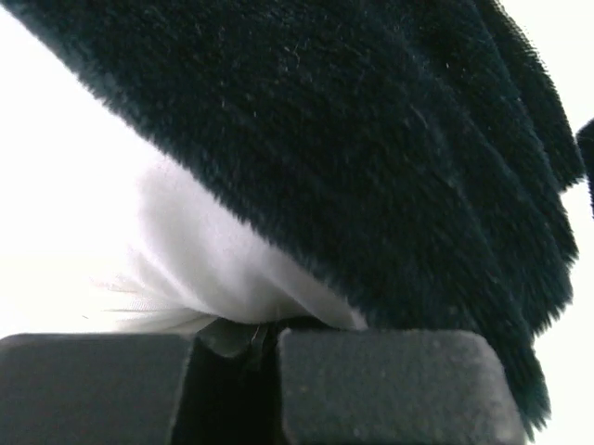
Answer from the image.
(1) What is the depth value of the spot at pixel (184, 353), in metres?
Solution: 0.037
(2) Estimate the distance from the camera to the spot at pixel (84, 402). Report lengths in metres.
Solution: 0.030
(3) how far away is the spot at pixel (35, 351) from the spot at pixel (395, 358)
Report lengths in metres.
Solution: 0.033
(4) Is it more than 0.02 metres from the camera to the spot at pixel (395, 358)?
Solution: Yes
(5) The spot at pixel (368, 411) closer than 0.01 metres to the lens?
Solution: No
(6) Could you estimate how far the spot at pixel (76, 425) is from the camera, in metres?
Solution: 0.029
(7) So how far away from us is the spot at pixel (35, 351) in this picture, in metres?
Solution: 0.033
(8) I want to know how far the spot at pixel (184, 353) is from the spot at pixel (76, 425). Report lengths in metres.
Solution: 0.010
